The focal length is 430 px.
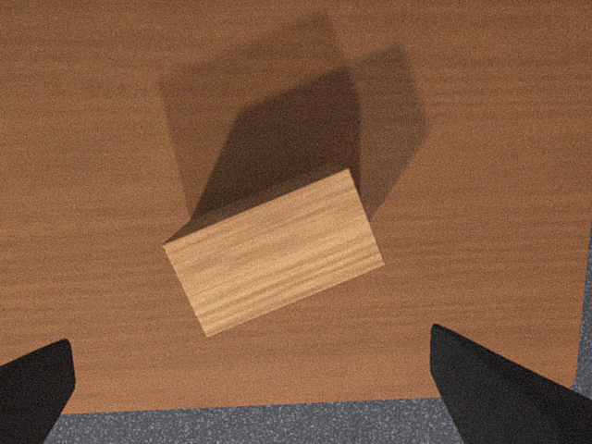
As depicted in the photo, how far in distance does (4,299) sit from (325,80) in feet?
0.951

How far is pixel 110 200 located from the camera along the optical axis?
0.316 metres

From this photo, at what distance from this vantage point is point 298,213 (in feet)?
0.794

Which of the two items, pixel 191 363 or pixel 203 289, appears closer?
pixel 203 289

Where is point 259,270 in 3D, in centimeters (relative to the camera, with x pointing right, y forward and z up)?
(-2.1, 24.7, -2.8)

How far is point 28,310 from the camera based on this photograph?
0.328 meters

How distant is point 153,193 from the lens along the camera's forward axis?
1.039ft

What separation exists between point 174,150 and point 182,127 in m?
0.018

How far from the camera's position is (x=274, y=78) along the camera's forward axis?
1.006ft

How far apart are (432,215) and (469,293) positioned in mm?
71

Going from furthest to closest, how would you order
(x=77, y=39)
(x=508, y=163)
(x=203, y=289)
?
(x=508, y=163) > (x=77, y=39) > (x=203, y=289)

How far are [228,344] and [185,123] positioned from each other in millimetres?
172

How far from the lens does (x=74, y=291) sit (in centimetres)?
32.7

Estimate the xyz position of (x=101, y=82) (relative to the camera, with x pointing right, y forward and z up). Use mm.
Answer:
(-137, 302, 98)

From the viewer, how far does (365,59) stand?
307 mm

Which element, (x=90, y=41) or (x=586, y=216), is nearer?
(x=90, y=41)

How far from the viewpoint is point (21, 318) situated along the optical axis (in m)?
0.328

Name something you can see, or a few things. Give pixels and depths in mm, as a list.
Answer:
- block [274,248]: 245 mm
